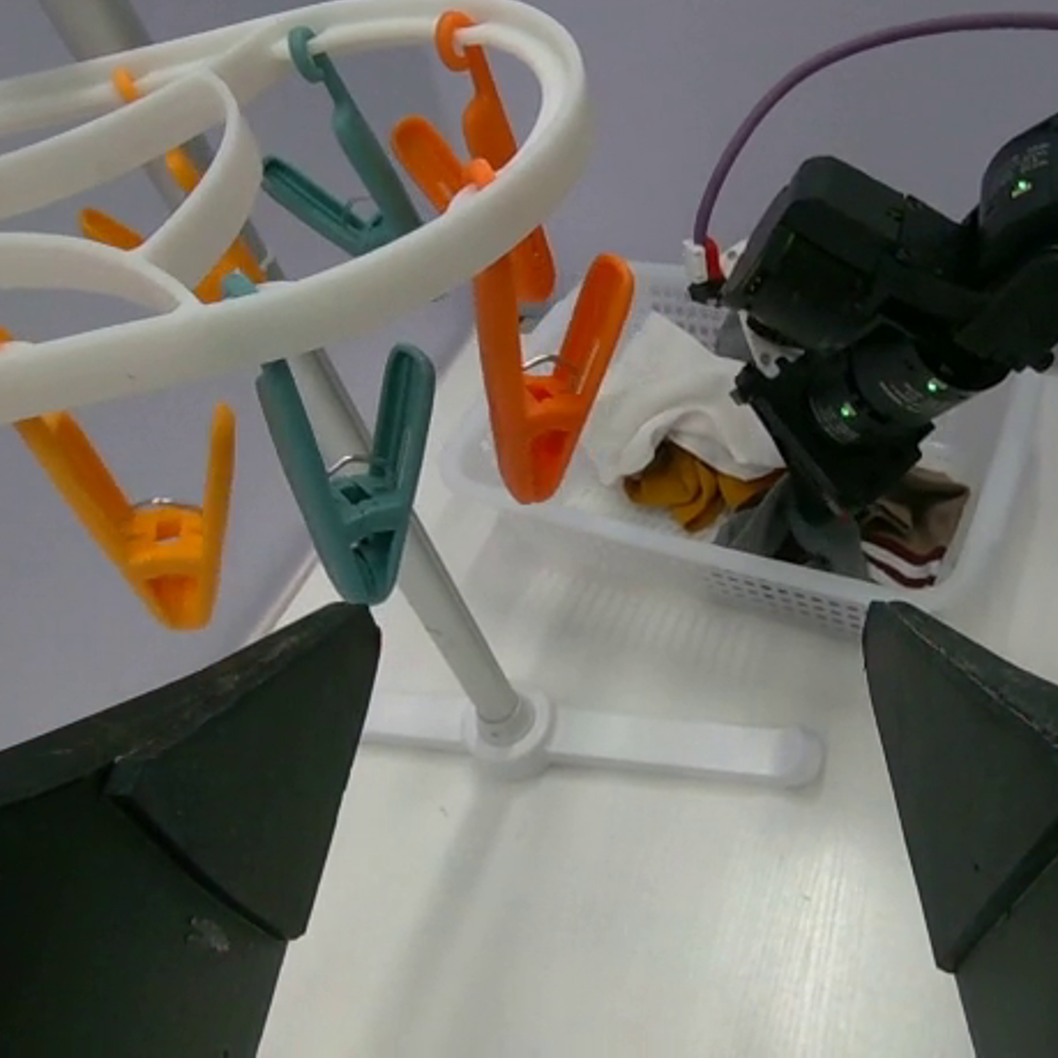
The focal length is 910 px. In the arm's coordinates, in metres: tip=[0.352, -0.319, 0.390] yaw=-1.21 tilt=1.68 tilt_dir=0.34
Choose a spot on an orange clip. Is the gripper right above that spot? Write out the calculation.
Orange clip: pixel (540, 411)
Spot straight below the gripper: below the image
Error right in the image ≈ -0.025 m
Error up in the image ≈ 0.082 m
Image right, in the arm's axes = (cos(yaw), sin(yaw)) = (cos(-1.21), sin(-1.21)) = (0.353, -0.936)
Image up, in the arm's axes = (-sin(yaw), cos(yaw)) = (0.936, 0.353)
Move = error right × image right + error up × image up = -0.025 × (0.353, -0.936) + 0.082 × (0.936, 0.353) = (0.068, 0.052) m
Goal = tip + move = (0.352, -0.319) + (0.068, 0.052) = (0.420, -0.267) m
Distance to move = √(0.068² + 0.052²) = 0.086 m
Lined up (within 0.02 m)? 0.086 ≥ 0.02, so no
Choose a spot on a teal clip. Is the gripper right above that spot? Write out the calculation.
Teal clip: pixel (293, 192)
Spot straight below the gripper: below the image
Error right in the image ≈ -0.089 m
Error up in the image ≈ 0.146 m
Image right, in the arm's axes = (cos(yaw), sin(yaw)) = (cos(-1.21), sin(-1.21)) = (0.353, -0.936)
Image up, in the arm's axes = (-sin(yaw), cos(yaw)) = (0.936, 0.353)
Move = error right × image right + error up × image up = -0.089 × (0.353, -0.936) + 0.146 × (0.936, 0.353) = (0.105, 0.135) m
Goal = tip + move = (0.352, -0.319) + (0.105, 0.135) = (0.457, -0.184) m
Distance to move = √(0.105² + 0.135²) = 0.171 m
Lined up (within 0.02 m)? 0.171 ≥ 0.02, so no
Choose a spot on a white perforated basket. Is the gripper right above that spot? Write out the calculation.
White perforated basket: pixel (623, 552)
Spot straight below the gripper: below the image
Error right in the image ≈ -0.062 m
Error up in the image ≈ 0.300 m
Image right, in the arm's axes = (cos(yaw), sin(yaw)) = (cos(-1.21), sin(-1.21)) = (0.353, -0.936)
Image up, in the arm's axes = (-sin(yaw), cos(yaw)) = (0.936, 0.353)
Move = error right × image right + error up × image up = -0.062 × (0.353, -0.936) + 0.300 × (0.936, 0.353) = (0.259, 0.164) m
Goal = tip + move = (0.352, -0.319) + (0.259, 0.164) = (0.611, -0.155) m
Distance to move = √(0.259² + 0.164²) = 0.307 m
Lined up (within 0.02 m)? 0.307 ≥ 0.02, so no
